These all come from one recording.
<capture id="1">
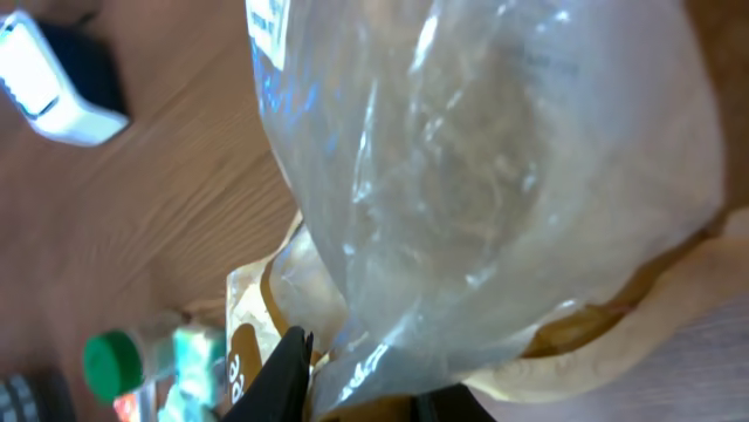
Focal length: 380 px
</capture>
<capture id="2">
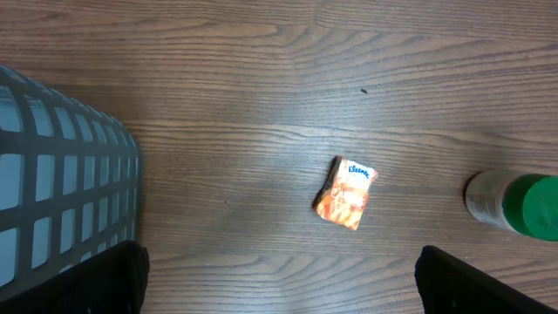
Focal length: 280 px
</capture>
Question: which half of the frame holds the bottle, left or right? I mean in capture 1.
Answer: Left.

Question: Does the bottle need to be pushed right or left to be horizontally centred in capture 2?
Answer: Left.

